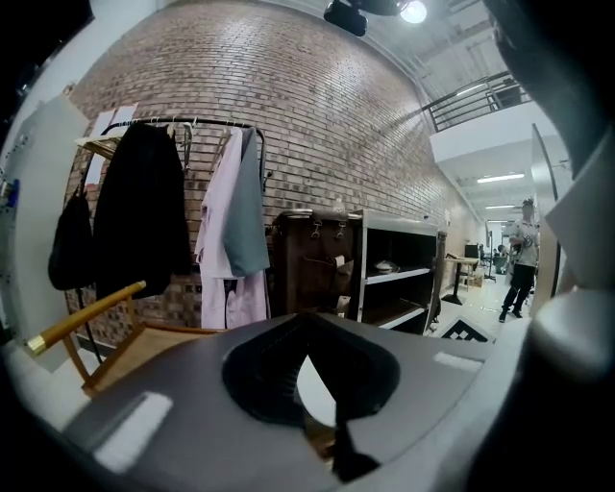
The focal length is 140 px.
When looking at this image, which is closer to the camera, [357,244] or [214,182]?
[214,182]

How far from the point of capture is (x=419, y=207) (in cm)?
168.6

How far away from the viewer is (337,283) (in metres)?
0.539

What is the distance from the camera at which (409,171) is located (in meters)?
1.590

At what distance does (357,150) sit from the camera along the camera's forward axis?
1177mm

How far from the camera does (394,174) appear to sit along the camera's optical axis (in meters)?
1.419

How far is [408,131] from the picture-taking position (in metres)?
1.660

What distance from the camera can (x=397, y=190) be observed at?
1440 millimetres

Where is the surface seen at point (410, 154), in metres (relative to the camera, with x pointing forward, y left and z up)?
(1.628, -1.473, 1.283)

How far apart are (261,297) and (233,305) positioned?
115mm

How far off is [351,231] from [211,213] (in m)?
0.515

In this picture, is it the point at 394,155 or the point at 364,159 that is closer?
the point at 364,159

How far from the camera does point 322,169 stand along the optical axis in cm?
102.5

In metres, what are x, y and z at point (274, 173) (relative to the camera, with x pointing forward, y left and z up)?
(0.879, 0.219, 0.458)

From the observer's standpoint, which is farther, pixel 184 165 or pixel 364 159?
pixel 364 159

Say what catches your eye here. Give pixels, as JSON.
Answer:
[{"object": "person", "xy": [521, 258]}]

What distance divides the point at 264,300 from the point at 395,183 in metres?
1.720

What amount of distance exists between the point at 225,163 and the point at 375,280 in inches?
30.49
